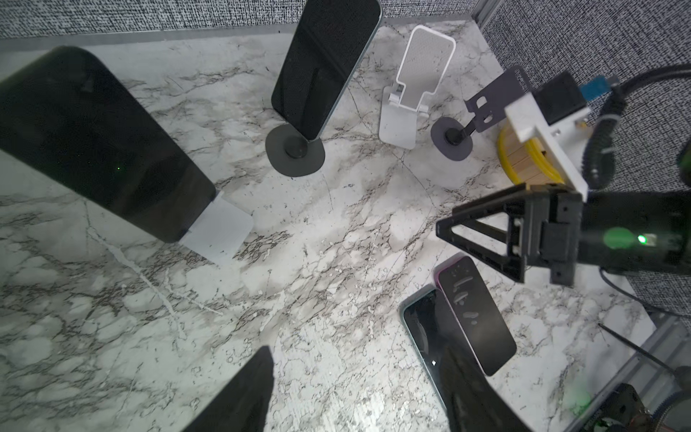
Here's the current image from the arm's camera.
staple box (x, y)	Not found
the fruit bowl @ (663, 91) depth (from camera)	Not found
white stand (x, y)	(221, 232)
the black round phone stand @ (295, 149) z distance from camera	34.8 centimetres
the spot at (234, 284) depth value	28.6 centimetres
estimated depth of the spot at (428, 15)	55.6 centimetres
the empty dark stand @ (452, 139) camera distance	43.5 centimetres
